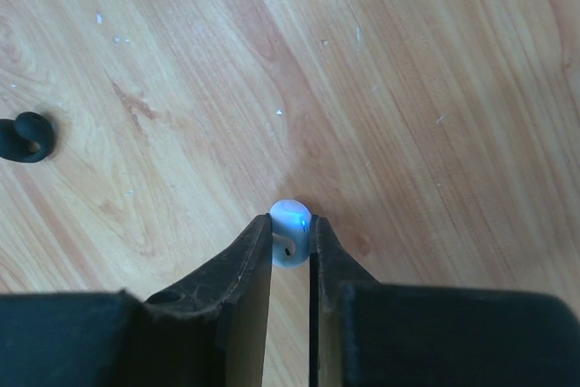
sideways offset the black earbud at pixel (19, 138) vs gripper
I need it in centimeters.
12.1 centimeters to the left
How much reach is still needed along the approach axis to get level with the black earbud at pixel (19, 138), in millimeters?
41 millimeters
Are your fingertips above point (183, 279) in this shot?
yes
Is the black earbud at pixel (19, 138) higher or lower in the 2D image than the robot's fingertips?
higher
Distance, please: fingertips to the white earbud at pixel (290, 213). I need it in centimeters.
0.6 centimeters
